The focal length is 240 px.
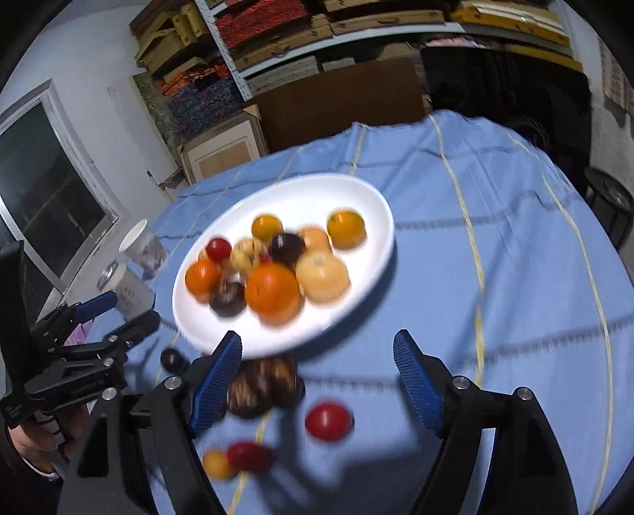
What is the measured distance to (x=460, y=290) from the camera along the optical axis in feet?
0.584

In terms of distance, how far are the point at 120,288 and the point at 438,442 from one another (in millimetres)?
390

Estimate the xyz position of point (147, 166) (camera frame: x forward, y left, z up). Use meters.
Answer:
(1.148, 1.072, 0.646)

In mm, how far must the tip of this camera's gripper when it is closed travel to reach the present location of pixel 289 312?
71

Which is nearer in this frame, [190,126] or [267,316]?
[267,316]

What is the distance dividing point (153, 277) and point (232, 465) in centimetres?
35.5

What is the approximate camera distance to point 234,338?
4.06 inches

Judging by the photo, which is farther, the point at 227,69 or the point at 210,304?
the point at 227,69

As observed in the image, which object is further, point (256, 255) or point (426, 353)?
point (256, 255)

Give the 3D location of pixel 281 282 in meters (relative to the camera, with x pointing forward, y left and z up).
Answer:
(0.189, 0.029, -0.010)

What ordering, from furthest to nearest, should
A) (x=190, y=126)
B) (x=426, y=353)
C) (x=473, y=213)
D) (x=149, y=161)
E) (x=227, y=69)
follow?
(x=190, y=126), (x=149, y=161), (x=227, y=69), (x=473, y=213), (x=426, y=353)

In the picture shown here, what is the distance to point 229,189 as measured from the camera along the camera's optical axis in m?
0.502

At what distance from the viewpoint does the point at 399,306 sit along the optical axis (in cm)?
19.2

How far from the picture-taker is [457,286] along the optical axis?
18.2cm

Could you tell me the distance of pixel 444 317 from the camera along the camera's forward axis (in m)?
0.169

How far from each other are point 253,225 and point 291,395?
0.618 feet

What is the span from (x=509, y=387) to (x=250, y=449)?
0.182 meters

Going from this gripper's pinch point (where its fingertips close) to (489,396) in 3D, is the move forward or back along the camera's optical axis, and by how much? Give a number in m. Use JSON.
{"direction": "back", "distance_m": 0.067}

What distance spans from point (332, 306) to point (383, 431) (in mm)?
108

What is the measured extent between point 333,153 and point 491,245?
34.8 cm

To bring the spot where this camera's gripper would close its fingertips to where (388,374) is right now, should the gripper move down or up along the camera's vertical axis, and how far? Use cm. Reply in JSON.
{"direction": "down", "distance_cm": 3.8}

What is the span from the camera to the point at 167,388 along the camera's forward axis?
6.5 cm

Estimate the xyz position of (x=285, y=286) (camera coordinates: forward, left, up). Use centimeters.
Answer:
(18.9, 2.6, -1.3)

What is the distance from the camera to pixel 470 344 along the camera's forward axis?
0.429 feet

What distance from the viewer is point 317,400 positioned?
162 mm

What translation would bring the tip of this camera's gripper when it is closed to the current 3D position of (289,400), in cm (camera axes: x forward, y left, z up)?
(2.2, 2.2, -5.4)

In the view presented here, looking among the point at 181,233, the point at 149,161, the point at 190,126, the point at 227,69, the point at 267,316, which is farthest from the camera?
the point at 190,126
